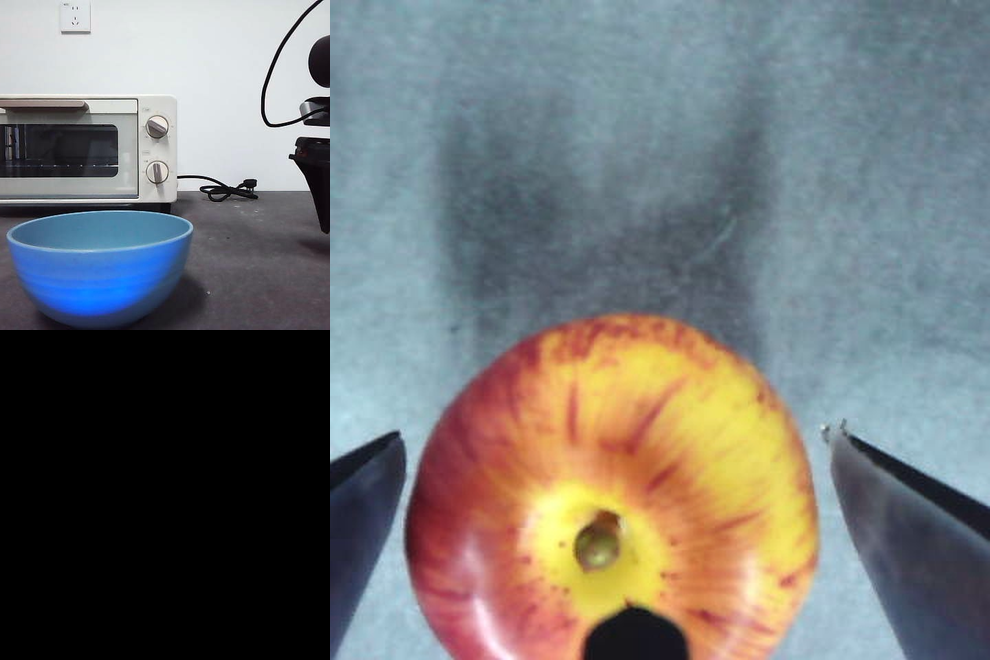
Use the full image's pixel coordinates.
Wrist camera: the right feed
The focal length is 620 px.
I want to know the distance between the gripper fingertips and the apple at (613,482). Measure in centimetres.
It's 3.8 cm.
